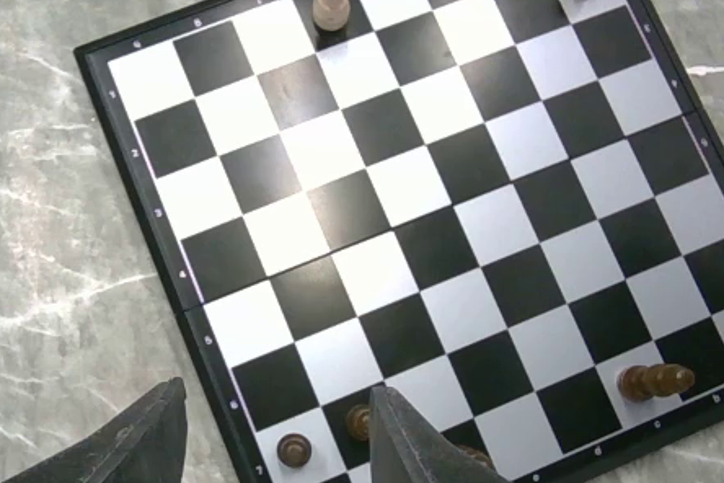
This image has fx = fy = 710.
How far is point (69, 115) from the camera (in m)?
0.36
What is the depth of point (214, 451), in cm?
33.5
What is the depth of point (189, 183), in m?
0.34
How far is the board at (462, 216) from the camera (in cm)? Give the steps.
Real size ≈ 27.6 cm
Opposite edges: (184, 328), (704, 120)
Size in the image = √((704 - 184)² + (328 - 120)²) = 560 px
Depth = focal length × real size / size in the image = 710 × 27.6 / 560 = 35.0 cm
